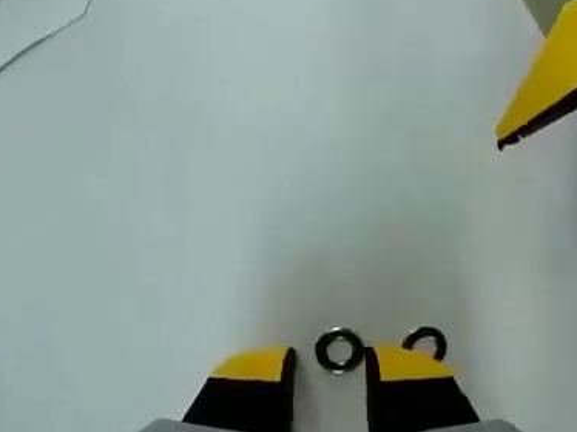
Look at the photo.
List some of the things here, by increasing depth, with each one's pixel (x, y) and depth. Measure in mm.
metal ring: [440, 351]; 122 mm
metal ring: [321, 346]; 124 mm

